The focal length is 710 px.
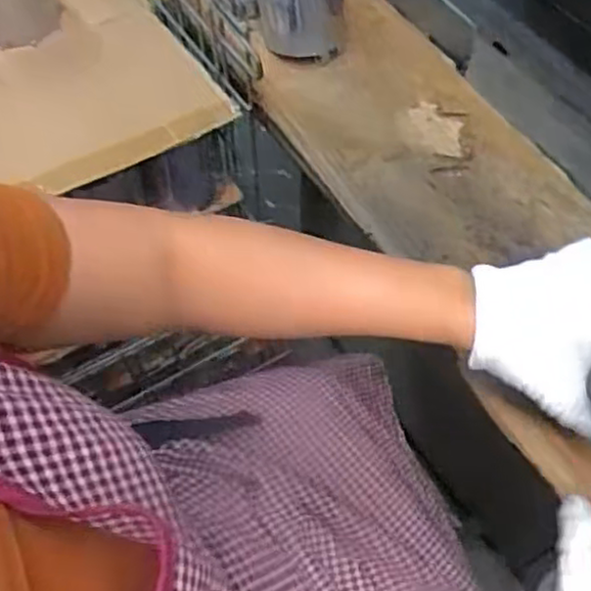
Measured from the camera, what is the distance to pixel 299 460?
2.127 feet

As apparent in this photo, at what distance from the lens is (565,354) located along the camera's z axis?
0.445m

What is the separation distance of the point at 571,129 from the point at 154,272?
1.415 feet

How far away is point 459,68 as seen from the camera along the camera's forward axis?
0.748 meters

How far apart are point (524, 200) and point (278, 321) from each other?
1.003 ft

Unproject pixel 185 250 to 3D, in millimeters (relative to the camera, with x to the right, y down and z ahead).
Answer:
(-67, -27, 434)

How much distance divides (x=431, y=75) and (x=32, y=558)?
0.619 meters

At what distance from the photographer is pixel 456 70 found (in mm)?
747

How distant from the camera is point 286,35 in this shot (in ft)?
2.362

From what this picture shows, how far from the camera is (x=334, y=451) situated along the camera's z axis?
683 millimetres

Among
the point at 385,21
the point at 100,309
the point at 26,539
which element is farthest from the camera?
the point at 385,21

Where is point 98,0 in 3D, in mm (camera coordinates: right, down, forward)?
(-233, -350, 836)

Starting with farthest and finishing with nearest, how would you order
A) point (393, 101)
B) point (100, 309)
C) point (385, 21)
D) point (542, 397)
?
1. point (385, 21)
2. point (393, 101)
3. point (542, 397)
4. point (100, 309)

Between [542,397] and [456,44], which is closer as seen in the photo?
[542,397]

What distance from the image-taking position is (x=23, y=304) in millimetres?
363

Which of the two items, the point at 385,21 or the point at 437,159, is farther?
the point at 385,21

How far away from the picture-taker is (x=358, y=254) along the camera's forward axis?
0.479 m

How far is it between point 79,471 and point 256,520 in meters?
0.288

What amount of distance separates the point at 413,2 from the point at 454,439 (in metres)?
0.685

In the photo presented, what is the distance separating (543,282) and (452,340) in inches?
2.90

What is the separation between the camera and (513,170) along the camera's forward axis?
66.1 cm

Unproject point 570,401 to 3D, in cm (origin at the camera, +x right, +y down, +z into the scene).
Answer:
(18.2, 7.0, 46.1)

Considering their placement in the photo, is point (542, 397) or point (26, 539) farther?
point (542, 397)
